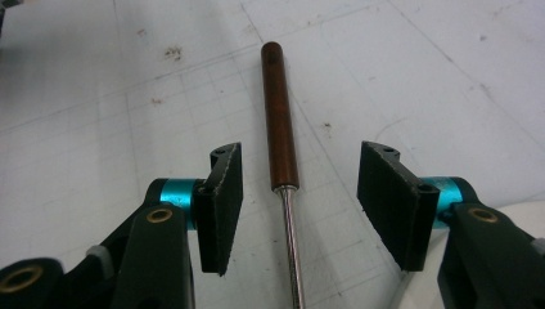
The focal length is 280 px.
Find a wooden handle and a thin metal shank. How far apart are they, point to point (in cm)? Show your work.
Wooden handle: pixel (283, 164), depth ≈ 16.9 cm
Thin metal shank: pixel (284, 191), depth ≈ 16.4 cm
Gap across the image ≈ 1.6 cm
Depth gap = 16.9 - 16.4 = 0.5 cm
Total distance = √(gap across the image² + depth gap²) = √(1.6² + 0.5²) = 1.7 cm
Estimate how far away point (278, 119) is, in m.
0.19
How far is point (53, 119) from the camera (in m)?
0.23
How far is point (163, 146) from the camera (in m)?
0.20
